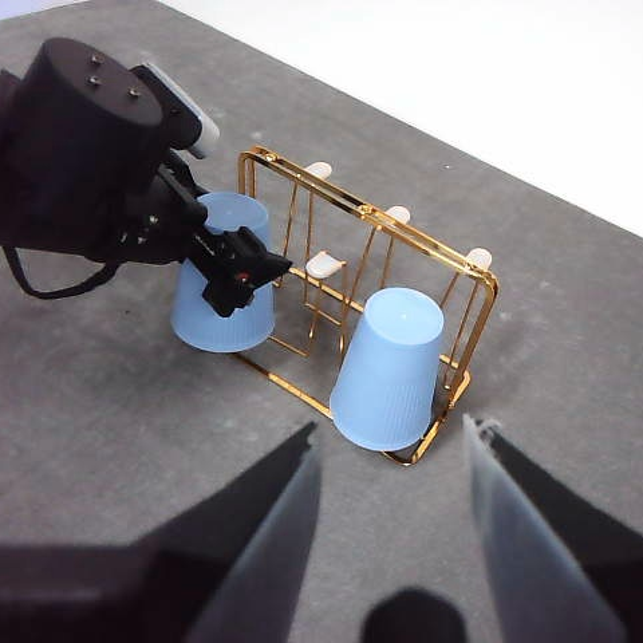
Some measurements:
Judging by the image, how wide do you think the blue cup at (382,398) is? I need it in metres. about 0.067 m
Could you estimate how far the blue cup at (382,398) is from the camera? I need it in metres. about 0.423 m
